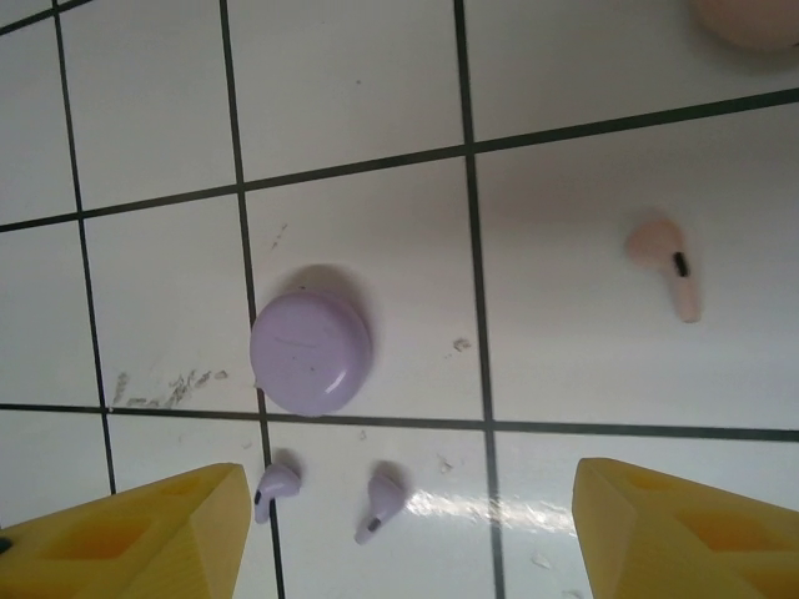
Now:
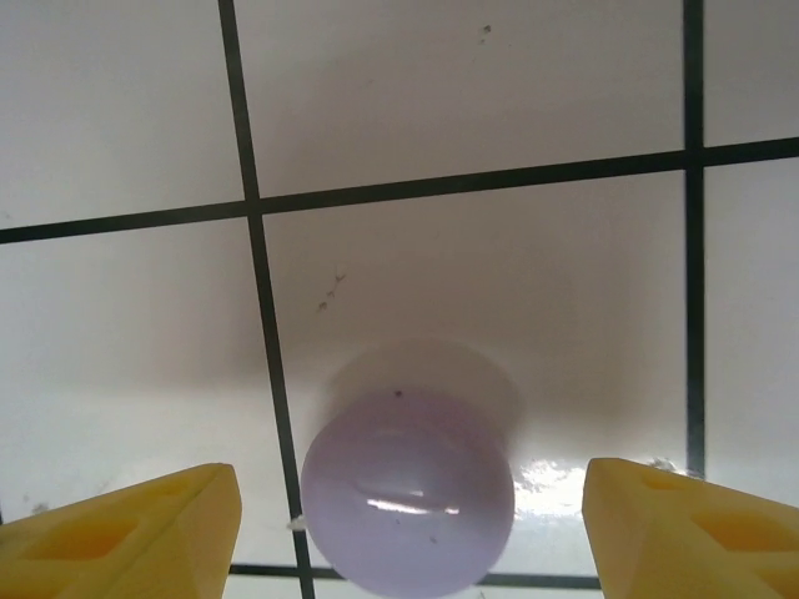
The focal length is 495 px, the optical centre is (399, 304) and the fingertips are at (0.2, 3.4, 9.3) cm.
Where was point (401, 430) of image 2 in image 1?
[299, 303]
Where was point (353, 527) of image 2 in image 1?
[273, 362]
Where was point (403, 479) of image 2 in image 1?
[300, 333]
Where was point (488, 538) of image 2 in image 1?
[342, 368]
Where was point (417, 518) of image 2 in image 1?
[305, 356]
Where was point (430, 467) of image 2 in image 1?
[313, 325]
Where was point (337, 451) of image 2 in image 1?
[269, 318]
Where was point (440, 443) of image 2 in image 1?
[318, 311]
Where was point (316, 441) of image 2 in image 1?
[261, 313]
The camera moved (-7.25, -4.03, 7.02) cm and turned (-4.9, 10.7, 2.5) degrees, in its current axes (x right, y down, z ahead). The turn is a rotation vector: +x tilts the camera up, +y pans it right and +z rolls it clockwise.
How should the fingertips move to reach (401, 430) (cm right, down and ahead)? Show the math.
In image 1: (299, 303)
Lens distortion: small
Without the rotation = (299, 303) rotated by (4.9, -10.7, -2.5) degrees = (196, 266)
Shift in x = 196 - 401 = -205 px
Pixels from centre = 196 - 399 = -203 px
Depth = (focal length × move right - pixels from centre × move ahead) / shift = (495 × (-7.25) - (-203) × 7.02) / (-205) = (-3588.75 - (-1425.06)) / (-205) = -2163.69 / (-205) = 10.6 cm
Right of the camera = (x - centre x) × depth / focal length = (401 - 399) × 10.6 / 495 = 0.0 cm
Down from the camera = (y - centre y) × depth / focal length = (430 - 304) × 10.6 / 495 = 2.7 cm
From the fingertips = (right, down, depth) - fingertips = (0.0, 2.7, 10.6) - (0.2, 3.4, 9.3) = (-0.2, -0.7, 1.3) cm
Between the fingers? maybe
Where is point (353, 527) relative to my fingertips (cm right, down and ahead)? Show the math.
In image 1: (273, 362)
Lens distortion: small
Without the rotation = (273, 362) rotated by (4.9, -10.7, -2.5) degrees = (172, 330)
Shift in y = 330 - 527 = -197 px
Pixels from centre = 330 - 304 = 26 px
Depth = (focal length × move down - pixels from centre × move ahead) / shift = (495 × (-4.03) - 26 × 7.02) / (-197) = (-1994.85 - 182.52) / (-197) = -2177.37 / (-197) = 11.1 cm
Right of the camera = (x - centre x) × depth / focal length = (353 - 399) × 11.1 / 495 = -1.0 cm
Down from the camera = (y - centre y) × depth / focal length = (527 - 304) × 11.1 / 495 = 5.0 cm
From the fingertips = (right, down, depth) - fingertips = (-1.0, 5.0, 11.1) - (0.2, 3.4, 9.3) = (-1.2, 1.6, 1.8) cm
Between the fingers? no
